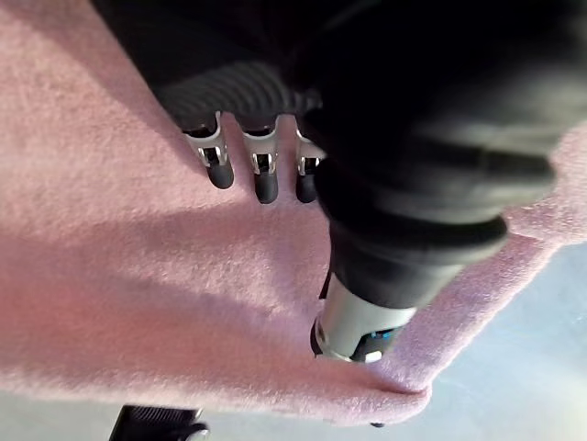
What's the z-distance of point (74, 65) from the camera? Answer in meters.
Depth: 0.122m.
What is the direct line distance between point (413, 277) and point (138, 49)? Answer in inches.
It's about 3.5in.
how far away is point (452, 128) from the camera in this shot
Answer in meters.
Somewhere near 0.049m.
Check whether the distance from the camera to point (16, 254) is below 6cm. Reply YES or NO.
NO
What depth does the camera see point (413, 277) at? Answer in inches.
That's 2.7in.
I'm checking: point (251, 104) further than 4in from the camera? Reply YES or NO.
NO
